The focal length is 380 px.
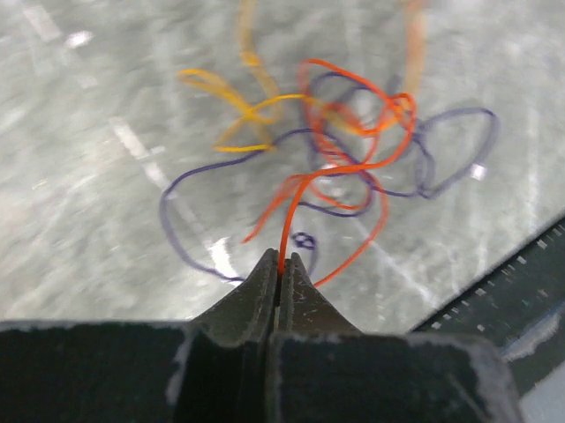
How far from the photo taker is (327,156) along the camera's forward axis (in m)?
0.23

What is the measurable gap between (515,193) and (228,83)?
0.21 metres

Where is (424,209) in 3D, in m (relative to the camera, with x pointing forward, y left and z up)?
(0.248, -0.094, 0.001)

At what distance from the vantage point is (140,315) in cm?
21.9

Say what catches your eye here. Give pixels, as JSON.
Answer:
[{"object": "orange strand", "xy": [286, 224]}]

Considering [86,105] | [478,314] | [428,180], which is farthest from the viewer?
[478,314]

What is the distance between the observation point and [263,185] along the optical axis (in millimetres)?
220

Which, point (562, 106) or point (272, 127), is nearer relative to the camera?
point (272, 127)

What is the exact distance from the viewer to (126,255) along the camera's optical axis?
21.0 cm

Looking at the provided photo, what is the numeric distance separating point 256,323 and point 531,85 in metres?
0.27

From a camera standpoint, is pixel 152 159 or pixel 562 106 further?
pixel 562 106

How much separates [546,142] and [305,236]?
188 mm

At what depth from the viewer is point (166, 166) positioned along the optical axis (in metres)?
0.20

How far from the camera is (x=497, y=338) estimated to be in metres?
0.29

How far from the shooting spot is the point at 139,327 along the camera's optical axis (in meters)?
0.04

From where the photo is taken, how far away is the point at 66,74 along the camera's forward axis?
18.6 centimetres

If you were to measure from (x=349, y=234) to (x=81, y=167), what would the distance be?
154mm

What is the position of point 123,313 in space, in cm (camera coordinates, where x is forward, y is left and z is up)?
(21.6, 8.9, -5.7)
